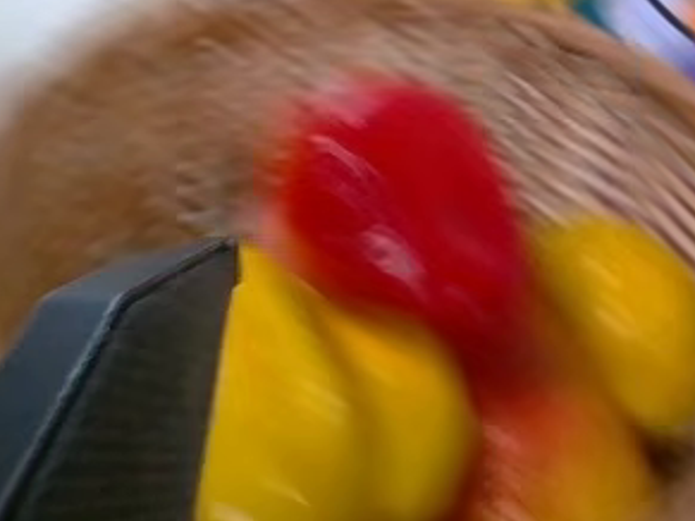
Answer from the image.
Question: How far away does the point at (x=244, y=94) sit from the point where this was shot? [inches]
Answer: Around 10.9 in.

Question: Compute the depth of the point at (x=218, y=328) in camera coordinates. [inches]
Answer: Around 3.9 in.

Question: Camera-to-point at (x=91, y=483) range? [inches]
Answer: Around 2.7 in.

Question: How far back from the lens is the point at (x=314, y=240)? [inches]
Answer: Around 8.4 in.

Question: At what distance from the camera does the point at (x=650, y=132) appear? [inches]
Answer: Around 9.8 in.

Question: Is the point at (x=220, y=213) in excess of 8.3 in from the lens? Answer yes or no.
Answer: Yes.

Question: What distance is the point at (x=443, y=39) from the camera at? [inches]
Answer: Around 10.7 in.

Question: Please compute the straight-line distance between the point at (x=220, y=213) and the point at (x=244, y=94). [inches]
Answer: Around 1.4 in.

